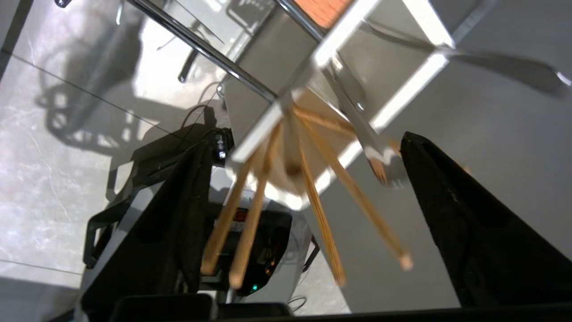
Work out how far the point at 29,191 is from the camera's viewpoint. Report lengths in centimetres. 79.3 cm.
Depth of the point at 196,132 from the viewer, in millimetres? 826 mm.
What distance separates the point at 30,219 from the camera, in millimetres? 838 mm.
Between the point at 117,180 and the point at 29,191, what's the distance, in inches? 8.7 in.
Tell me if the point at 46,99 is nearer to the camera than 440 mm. No.
